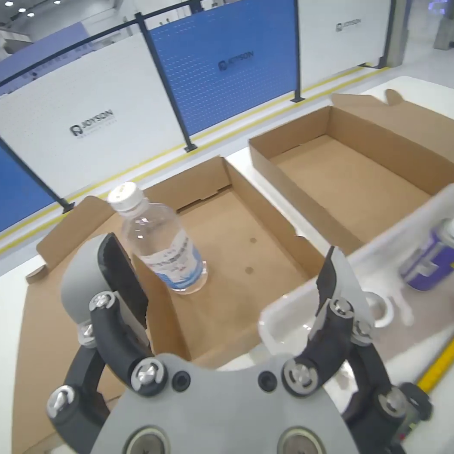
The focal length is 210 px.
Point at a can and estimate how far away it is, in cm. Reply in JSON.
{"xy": [438, 253], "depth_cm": 19.6}
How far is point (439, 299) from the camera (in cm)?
23.6
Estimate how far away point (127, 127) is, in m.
1.97
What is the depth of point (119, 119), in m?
1.89
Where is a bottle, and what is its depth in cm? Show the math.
Location: (163, 253)
Edges: (133, 253), (181, 224)
Apparent span = sqrt((181 - 133)^2 + (253 - 224)^2) = 56 px
True span: about 6.2 cm
Depth = focal length * true span / apparent span = 210 * 6.2 / 56 = 23.2 cm
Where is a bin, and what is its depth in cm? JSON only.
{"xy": [403, 232], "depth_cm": 21.0}
